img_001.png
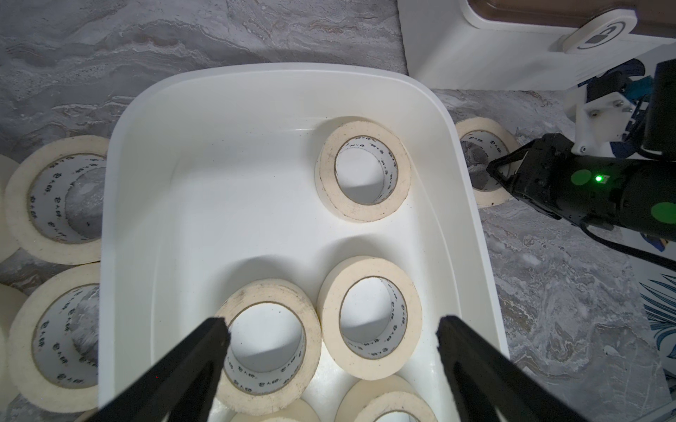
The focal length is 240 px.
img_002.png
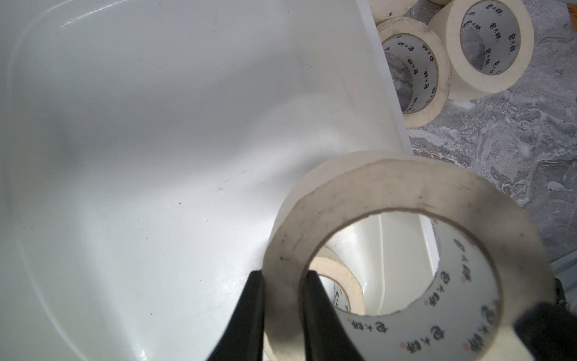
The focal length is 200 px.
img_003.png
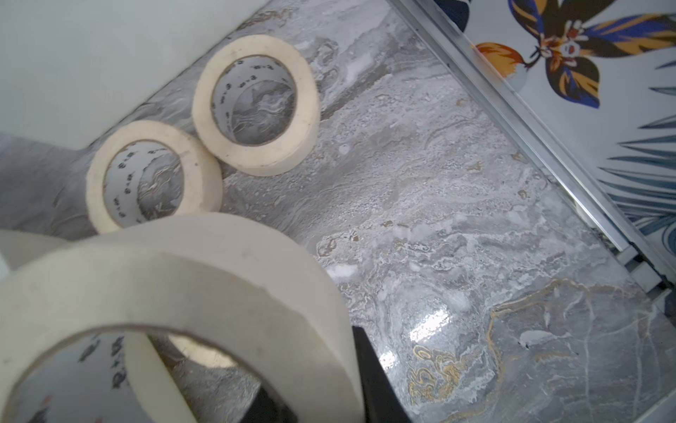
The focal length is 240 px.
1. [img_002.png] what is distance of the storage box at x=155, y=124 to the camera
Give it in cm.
Depth: 21.6 cm.
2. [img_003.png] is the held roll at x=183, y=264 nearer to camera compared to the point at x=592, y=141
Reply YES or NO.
YES
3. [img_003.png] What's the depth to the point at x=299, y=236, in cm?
23.7 cm from the camera.
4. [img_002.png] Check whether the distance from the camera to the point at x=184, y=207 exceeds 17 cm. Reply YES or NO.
YES
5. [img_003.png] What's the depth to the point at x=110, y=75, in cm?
The point at x=110, y=75 sits about 21.5 cm away.
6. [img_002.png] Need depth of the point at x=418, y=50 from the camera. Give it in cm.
Its depth is about 22.6 cm.
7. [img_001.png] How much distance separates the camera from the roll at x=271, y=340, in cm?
It's roughly 26.5 cm from the lens.
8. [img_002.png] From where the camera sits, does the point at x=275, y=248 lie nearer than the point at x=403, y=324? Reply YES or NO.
YES
